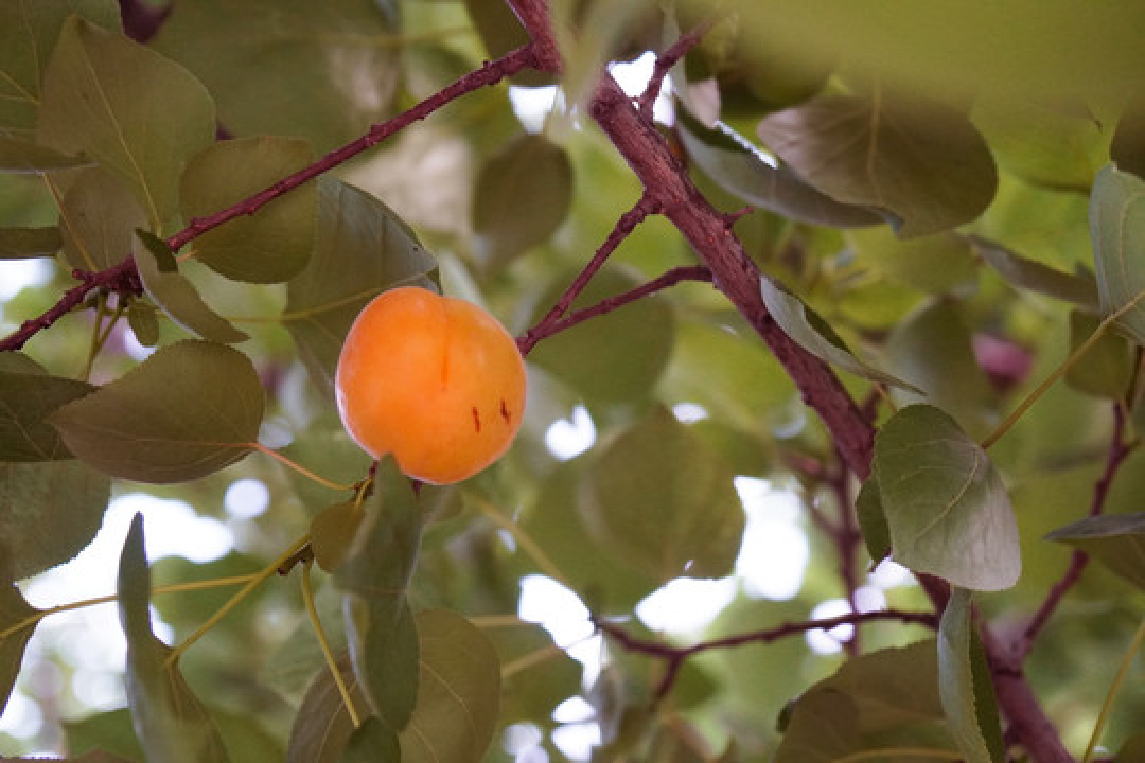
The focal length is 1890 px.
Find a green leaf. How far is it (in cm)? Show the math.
Location: (384, 596)
Edges: (384, 721), (386, 458)
Size in pixels = √((386 − 384)² + (721 − 458)²) = 263 px
Real size ≈ 5.5 cm
Distance = focal length × real size / size in pixels = 1890 × 5.5 / 263 = 39.5 cm
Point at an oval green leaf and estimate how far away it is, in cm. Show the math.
Location: (168, 416)
Edges: (64, 444), (261, 391)
Size in pixels = √((261 − 64)² + (444 − 391)²) = 204 px
Real size ≈ 4.8 cm
Distance = focal length × real size / size in pixels = 1890 × 4.8 / 204 = 44.5 cm
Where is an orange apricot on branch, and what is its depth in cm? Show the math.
Location: (431, 384)
Edges: (361, 312), (499, 456)
Size in pixels = √((499 − 361)² + (456 − 312)²) = 199 px
Real size ≈ 4.7 cm
Distance = focal length × real size / size in pixels = 1890 × 4.7 / 199 = 44.6 cm
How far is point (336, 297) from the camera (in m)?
0.504
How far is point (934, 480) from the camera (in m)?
0.441
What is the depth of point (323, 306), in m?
0.507
